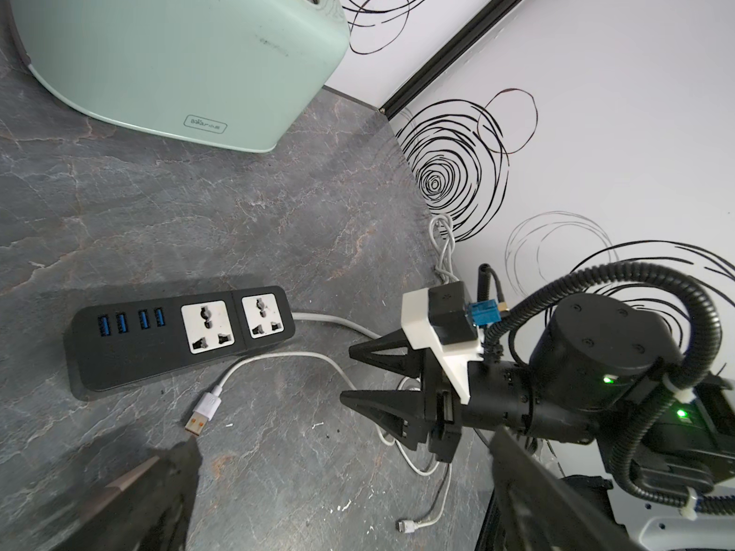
- Can you tell how far the black power strip at [183, 336] is from the camera?
- ~21.1 cm.
- distance from camera to the surface at [59, 142]?
- ~21.9 cm.
- Would you say the surface at [535, 520] is behind the surface at [639, 355], depth-wise, from the camera's view? True or false?
- False.
- Can you see whether the surface at [85, 505] or the surface at [255, 83] is farther from the camera?
- The surface at [255, 83].
